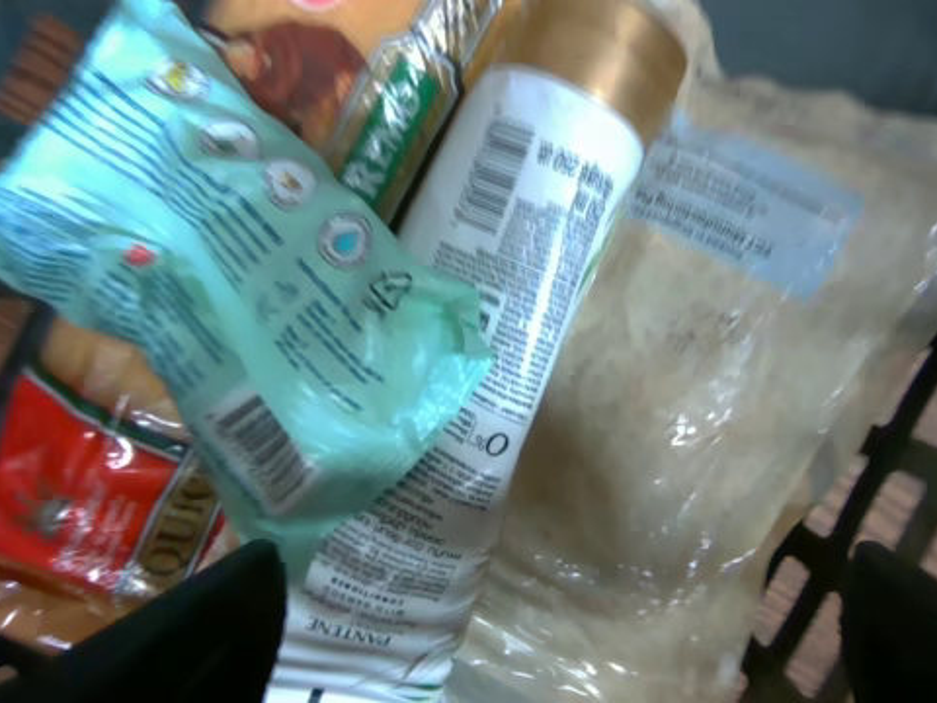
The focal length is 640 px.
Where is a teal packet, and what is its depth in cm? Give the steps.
Pixel: (164, 217)
Endpoints: (45, 115), (412, 463)
Size in the image = √((412 - 45)² + (463 - 115)²) = 506 px
Actual size ≈ 11.6 cm
Depth = focal length · actual size / size in the image = 640 · 11.6 / 506 = 14.7 cm
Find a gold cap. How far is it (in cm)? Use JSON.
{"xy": [598, 41], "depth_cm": 15.4}
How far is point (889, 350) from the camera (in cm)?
18.6
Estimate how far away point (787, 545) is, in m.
0.20
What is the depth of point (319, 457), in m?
0.14
